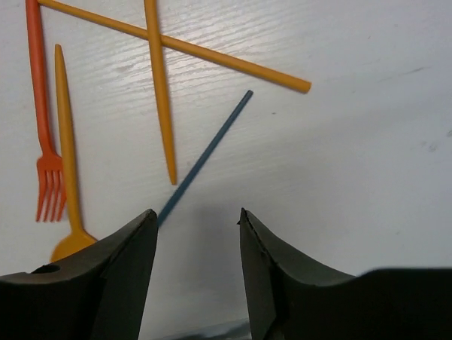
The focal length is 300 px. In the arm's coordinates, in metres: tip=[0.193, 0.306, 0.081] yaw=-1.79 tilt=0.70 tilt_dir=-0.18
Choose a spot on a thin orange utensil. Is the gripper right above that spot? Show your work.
Thin orange utensil: at (78, 240)
Where the gripper would land: (206, 190)
Error right in the picture ≈ -0.097 m
Error up in the picture ≈ -0.039 m
Picture right, in the arm's axes = (cos(yaw), sin(yaw)) = (cos(-1.79), sin(-1.79)) = (-0.217, -0.976)
Picture up, in the arm's axes = (-sin(yaw), cos(yaw)) = (0.976, -0.217)
Move = error right · picture right + error up · picture up = -0.097 · (-0.217, -0.976) + (-0.039) · (0.976, -0.217) = (-0.017, 0.103) m
Goal = tip + move = (0.193, 0.306) + (-0.017, 0.103) = (0.176, 0.409) m
Length of the move = √((-0.017)² + 0.103²) = 0.104 m
Lined up (within 0.02 m)? 0.104 ≥ 0.02, so no
